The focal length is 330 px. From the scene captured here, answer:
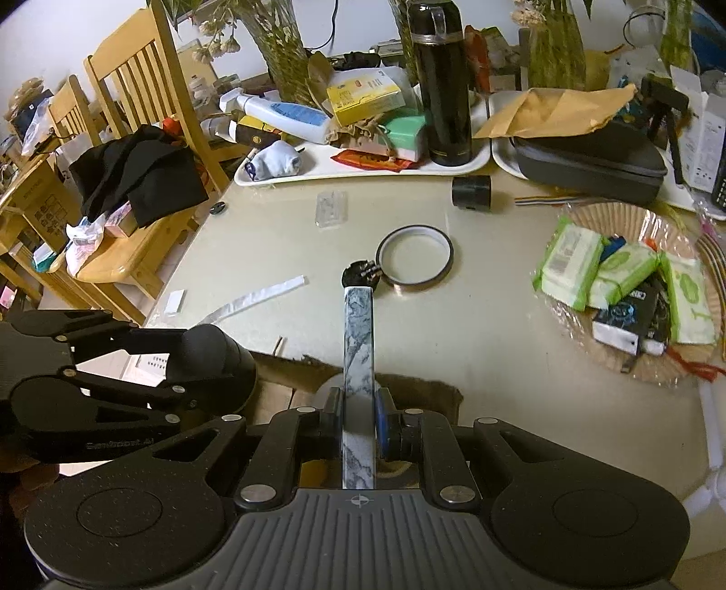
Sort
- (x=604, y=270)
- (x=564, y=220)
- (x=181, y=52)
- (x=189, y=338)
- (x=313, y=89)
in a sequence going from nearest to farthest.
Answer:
(x=189, y=338), (x=604, y=270), (x=564, y=220), (x=313, y=89), (x=181, y=52)

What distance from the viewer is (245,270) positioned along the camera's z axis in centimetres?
43.5

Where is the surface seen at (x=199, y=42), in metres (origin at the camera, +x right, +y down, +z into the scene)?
(-0.613, -1.044, 0.879)

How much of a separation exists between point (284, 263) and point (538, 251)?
1.007 ft

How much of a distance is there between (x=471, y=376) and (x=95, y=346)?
0.298m

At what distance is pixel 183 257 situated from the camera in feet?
1.615

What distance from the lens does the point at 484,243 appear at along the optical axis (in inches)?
14.31

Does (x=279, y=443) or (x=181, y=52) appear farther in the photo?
(x=181, y=52)

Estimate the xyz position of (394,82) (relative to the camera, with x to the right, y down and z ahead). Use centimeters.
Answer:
(5.1, -33.4, 40.6)

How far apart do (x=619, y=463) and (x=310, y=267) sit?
394mm

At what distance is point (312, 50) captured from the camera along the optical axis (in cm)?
88.8

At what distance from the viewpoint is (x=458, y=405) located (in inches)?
8.24

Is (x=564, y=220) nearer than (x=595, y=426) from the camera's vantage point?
No

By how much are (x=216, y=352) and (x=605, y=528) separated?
0.707 ft

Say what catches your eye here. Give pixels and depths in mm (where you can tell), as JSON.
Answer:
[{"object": "marbled flat bar", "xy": [357, 344], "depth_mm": 157}, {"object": "tape ring", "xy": [414, 262]}]

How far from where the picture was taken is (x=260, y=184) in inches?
20.04

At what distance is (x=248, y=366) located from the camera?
0.710 feet

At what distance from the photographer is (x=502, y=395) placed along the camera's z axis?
0.275 m
